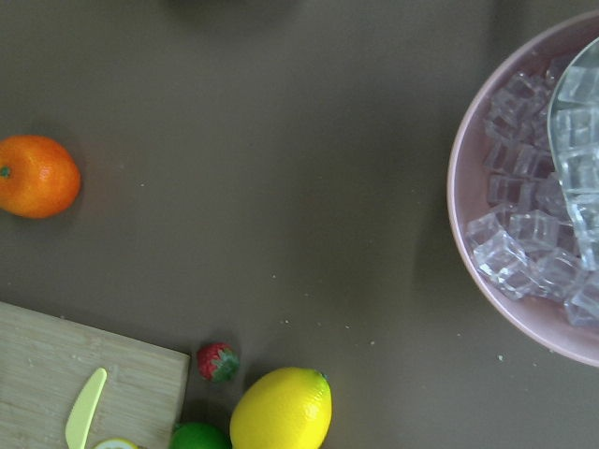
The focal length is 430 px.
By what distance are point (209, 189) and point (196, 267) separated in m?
0.071

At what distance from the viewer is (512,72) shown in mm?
256

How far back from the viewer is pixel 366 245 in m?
0.356

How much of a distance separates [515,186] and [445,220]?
0.058 m

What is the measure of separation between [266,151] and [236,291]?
0.409ft

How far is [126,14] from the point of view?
1.282ft

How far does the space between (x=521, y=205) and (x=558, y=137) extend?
5.6 centimetres

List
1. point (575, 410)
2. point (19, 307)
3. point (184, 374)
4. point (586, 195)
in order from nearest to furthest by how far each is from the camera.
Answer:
point (586, 195) → point (575, 410) → point (184, 374) → point (19, 307)

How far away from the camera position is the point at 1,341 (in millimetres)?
407

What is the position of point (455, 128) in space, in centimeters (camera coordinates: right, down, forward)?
(12.1, -7.4, 34.0)

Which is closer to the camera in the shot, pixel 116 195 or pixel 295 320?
pixel 295 320

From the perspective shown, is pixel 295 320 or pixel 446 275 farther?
pixel 295 320

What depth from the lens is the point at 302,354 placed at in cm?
36.9

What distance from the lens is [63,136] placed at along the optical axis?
40.6 cm

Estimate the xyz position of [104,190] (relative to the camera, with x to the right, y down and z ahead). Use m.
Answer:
(-0.181, -0.030, 0.399)

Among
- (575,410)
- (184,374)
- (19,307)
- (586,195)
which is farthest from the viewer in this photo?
(19,307)

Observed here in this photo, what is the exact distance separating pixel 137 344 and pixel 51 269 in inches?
4.42

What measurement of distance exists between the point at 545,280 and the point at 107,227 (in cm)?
35.9

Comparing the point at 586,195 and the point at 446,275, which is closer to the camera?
the point at 586,195

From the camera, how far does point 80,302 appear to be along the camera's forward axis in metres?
0.407

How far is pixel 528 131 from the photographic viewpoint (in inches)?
11.04

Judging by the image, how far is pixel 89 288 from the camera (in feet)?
1.329

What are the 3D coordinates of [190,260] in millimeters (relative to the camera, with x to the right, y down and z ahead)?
(-98, 33, 386)
